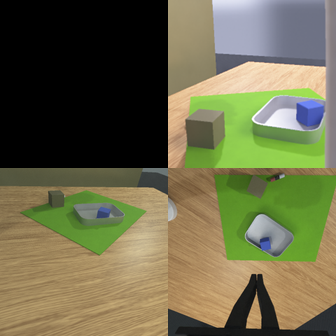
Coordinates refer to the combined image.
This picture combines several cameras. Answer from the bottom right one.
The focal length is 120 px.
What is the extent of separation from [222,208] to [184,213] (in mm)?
147

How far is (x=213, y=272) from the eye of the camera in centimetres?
58.3

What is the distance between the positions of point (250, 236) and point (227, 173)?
0.219 m

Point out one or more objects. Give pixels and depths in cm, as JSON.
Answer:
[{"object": "tray", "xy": [271, 231], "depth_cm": 45.3}, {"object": "cube", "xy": [265, 243], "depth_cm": 44.1}, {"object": "battery", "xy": [277, 177], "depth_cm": 36.1}]

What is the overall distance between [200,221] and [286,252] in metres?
0.362

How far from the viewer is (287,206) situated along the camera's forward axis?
407mm

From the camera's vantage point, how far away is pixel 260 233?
462mm

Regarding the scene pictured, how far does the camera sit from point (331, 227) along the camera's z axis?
1.402ft

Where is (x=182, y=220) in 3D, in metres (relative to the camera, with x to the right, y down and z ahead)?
(-0.259, -0.120, 0.472)

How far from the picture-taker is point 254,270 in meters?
0.555

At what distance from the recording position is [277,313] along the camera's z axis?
69.3cm

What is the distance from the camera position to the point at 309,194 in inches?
15.03

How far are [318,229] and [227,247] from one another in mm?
365

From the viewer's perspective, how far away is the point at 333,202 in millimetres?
386

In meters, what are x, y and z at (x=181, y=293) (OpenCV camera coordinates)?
(-0.378, 0.227, 0.676)
